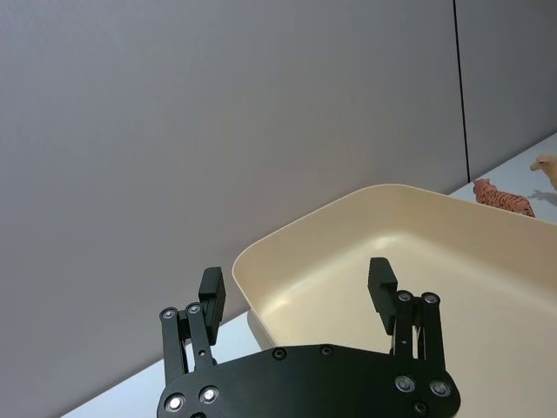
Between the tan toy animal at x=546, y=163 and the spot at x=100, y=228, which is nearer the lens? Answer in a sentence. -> It's the spot at x=100, y=228.
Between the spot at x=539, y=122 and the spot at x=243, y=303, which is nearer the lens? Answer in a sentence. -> It's the spot at x=243, y=303.
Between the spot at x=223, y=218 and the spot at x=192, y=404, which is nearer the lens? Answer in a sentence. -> It's the spot at x=192, y=404.
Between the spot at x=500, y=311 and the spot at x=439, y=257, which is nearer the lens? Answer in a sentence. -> It's the spot at x=500, y=311.
